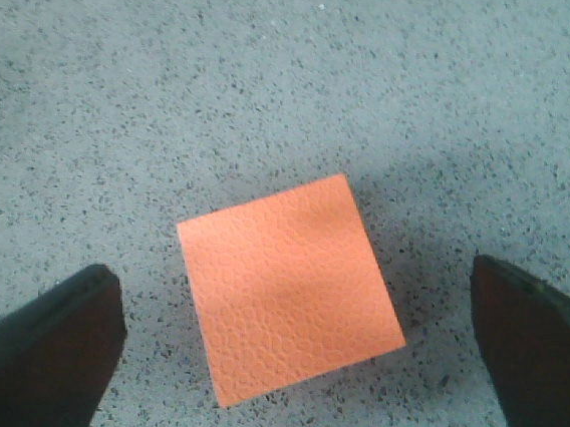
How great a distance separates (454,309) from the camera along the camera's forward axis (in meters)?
0.213

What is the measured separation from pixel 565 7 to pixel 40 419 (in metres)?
0.289

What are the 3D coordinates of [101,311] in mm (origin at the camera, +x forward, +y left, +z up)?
(90, 32, -17)

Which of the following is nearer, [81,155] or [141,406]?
[141,406]

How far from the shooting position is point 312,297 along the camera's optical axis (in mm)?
156

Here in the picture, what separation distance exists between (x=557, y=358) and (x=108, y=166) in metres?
0.215

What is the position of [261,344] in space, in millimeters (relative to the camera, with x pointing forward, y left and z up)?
(153, 7, -40)

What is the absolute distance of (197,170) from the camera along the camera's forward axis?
23.9cm

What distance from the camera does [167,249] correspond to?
230mm

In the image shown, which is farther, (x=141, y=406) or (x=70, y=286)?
(x=141, y=406)

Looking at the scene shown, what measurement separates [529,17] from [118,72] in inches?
8.53

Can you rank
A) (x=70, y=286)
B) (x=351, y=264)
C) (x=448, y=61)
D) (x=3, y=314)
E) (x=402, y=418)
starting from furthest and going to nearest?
(x=448, y=61) → (x=3, y=314) → (x=402, y=418) → (x=351, y=264) → (x=70, y=286)

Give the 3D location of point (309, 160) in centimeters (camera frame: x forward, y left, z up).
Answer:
(23.7, -1.2, 2.6)

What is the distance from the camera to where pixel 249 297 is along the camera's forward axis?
0.158 m

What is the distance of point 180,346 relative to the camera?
217 millimetres

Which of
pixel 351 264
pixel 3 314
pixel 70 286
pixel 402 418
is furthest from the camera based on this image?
pixel 3 314

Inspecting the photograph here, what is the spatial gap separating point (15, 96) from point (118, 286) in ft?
0.677

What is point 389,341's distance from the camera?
0.150 meters

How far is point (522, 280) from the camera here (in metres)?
0.085

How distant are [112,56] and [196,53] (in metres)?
0.044

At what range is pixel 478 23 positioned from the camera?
0.252m

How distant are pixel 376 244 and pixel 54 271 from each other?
14.7 cm
